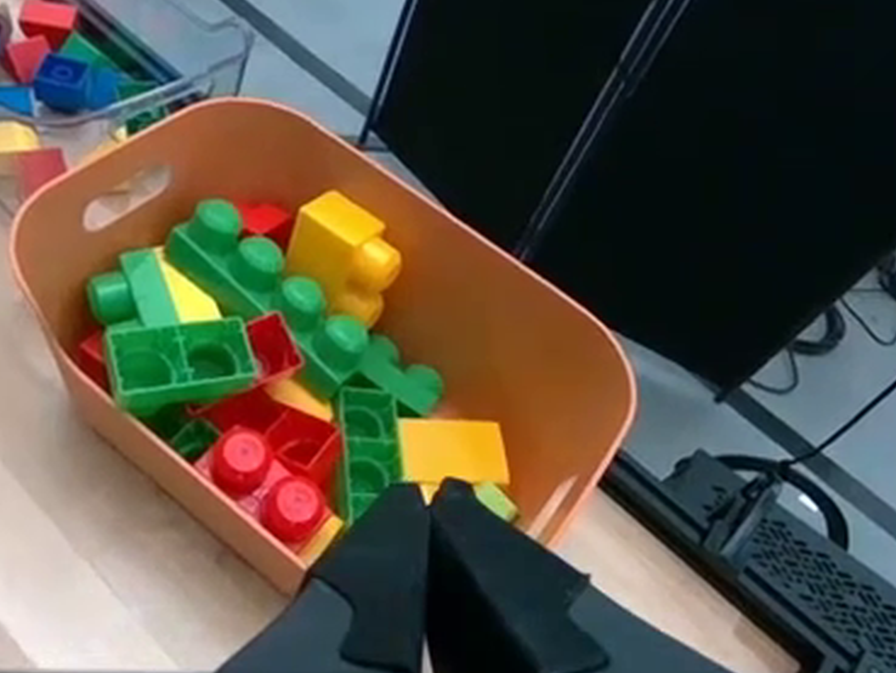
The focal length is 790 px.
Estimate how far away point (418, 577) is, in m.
0.07
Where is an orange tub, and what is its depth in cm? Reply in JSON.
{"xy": [481, 321], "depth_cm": 42.8}
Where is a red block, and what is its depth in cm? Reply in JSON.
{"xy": [44, 15], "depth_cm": 55.0}
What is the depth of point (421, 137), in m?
1.80
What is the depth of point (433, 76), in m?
1.69
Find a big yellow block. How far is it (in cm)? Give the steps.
Location: (341, 251)
Opposite edges: (297, 227), (388, 287)
Size in the image = sqrt((388 - 297)^2 + (287 - 227)^2) = 109 px
Actual size: about 6.0 cm
Depth = focal length * actual size / size in the image = 790 * 6.0 / 109 = 43.5 cm
